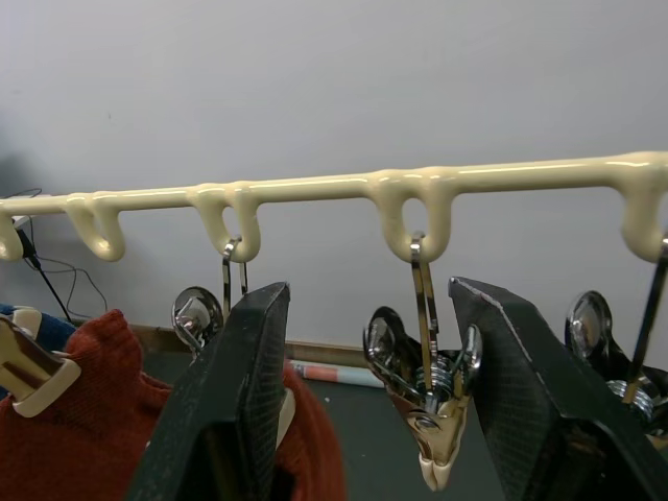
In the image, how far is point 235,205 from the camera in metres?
0.115

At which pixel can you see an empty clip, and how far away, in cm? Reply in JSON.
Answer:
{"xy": [423, 402], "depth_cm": 9.0}

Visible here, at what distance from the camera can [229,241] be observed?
0.131 meters

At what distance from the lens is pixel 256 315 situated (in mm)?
78

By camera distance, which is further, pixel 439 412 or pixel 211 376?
pixel 439 412

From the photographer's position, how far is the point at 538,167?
3.60 inches

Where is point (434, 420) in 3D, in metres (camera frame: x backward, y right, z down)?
(-0.091, 0.023, 0.039)

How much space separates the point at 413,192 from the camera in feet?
0.327

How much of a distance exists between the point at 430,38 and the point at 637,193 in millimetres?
715

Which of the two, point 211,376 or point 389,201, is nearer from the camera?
point 211,376

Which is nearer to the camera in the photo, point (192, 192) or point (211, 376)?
point (211, 376)

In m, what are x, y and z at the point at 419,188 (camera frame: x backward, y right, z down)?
(-0.098, 0.020, -0.015)

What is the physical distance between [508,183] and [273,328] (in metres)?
0.062

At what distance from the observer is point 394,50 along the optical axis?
0.722m

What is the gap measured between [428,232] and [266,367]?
0.053 meters

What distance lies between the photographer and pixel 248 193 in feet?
0.370

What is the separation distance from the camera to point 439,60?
0.713 m

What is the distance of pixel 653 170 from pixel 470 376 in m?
0.058
